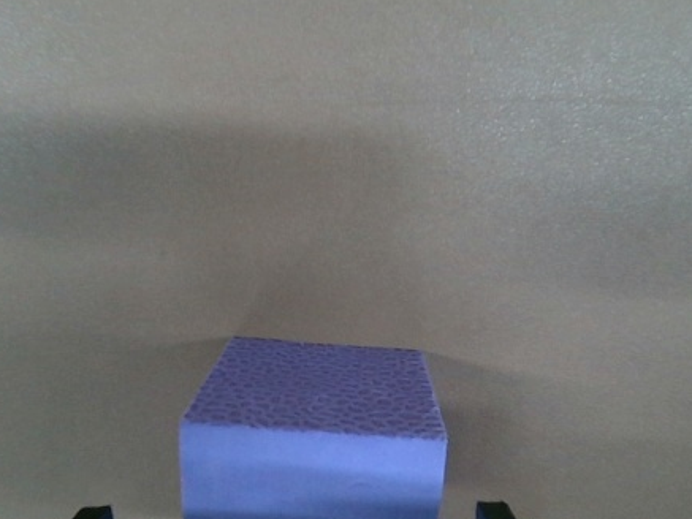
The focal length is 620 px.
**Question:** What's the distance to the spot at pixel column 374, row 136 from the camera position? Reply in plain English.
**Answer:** 0.18 metres from the camera.

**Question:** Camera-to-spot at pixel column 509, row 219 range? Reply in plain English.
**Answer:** Close to 0.18 metres.

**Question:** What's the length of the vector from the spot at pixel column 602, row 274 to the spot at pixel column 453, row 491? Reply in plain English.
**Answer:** I get 0.08 metres.

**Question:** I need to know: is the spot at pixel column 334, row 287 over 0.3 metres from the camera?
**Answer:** no

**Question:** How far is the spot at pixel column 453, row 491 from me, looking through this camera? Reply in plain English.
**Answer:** Looks like 0.20 metres.

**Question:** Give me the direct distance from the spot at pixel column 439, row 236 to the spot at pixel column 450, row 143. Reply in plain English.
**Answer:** Close to 0.03 metres.

